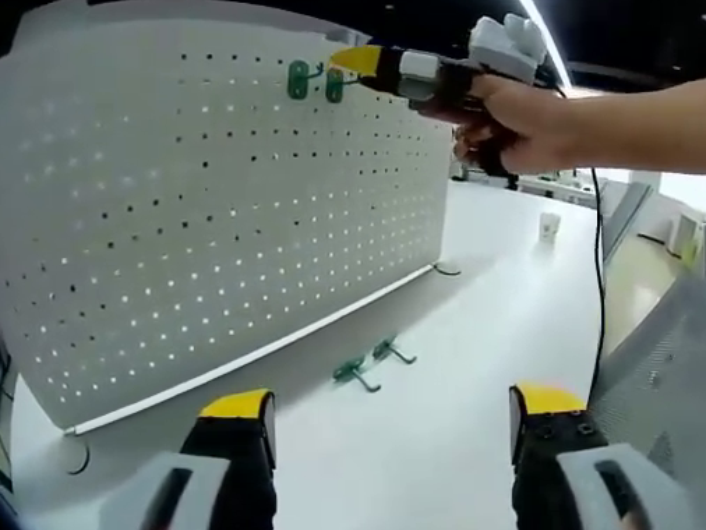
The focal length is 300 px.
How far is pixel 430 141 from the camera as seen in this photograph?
468 mm

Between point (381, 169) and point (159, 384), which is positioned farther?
point (381, 169)

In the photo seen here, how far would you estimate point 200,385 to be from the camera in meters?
0.29

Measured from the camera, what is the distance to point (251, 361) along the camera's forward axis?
1.107 feet

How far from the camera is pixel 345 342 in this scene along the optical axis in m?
0.38

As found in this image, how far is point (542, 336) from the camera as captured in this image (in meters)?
0.36

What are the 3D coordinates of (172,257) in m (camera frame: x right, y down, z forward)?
(-0.172, -0.006, 0.242)

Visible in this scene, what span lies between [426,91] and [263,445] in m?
0.28

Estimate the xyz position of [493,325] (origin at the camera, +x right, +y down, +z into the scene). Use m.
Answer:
(0.208, 0.093, 0.400)

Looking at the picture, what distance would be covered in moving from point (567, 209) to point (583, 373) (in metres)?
1.41

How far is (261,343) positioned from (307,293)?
0.09m

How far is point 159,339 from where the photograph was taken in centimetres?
24.9

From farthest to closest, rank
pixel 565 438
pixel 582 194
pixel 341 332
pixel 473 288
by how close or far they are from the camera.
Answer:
pixel 582 194 > pixel 473 288 > pixel 341 332 > pixel 565 438

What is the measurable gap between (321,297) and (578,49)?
494.3 centimetres

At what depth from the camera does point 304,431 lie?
0.25 m

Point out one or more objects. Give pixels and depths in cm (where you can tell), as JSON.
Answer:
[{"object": "cable", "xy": [600, 288]}, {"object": "small cup", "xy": [549, 228], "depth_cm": 74.9}, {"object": "white pegboard mounting plate", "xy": [204, 191], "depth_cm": 24.7}, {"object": "white table", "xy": [413, 445], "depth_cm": 23.1}]

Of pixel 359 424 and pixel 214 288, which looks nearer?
pixel 359 424

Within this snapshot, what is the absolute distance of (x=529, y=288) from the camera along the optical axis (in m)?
0.50
